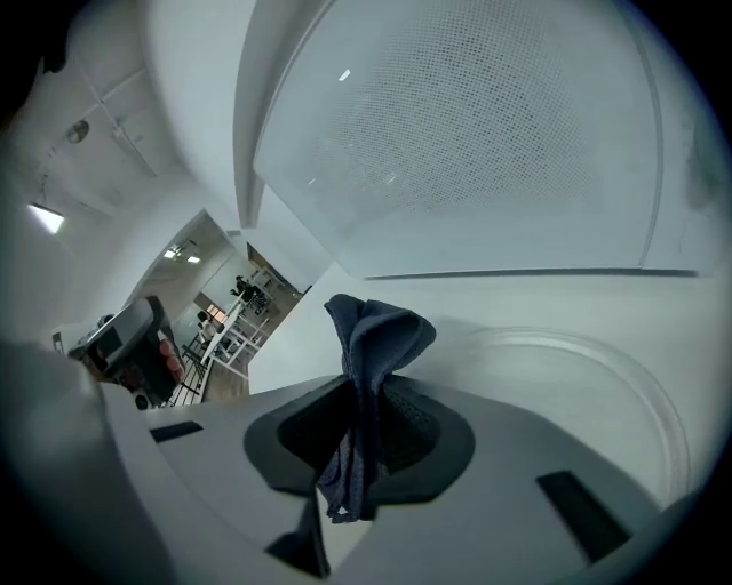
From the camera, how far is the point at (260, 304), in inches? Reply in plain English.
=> In this image, the depth of the point at (260, 304) is roughly 185.5 in.
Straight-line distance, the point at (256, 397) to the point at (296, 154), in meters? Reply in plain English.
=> The real-world distance between the point at (256, 397) and the point at (296, 154) is approximately 0.207 m.
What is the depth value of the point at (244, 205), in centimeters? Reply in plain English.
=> The distance between the lens and the point at (244, 205) is 147.0 cm.
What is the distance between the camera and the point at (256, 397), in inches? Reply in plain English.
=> The estimated depth of the point at (256, 397) from the camera is 2.5 in.
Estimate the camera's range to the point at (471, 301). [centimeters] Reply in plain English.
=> The camera sees the point at (471, 301) at a depth of 15.8 cm.
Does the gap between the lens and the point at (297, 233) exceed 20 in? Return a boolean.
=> true
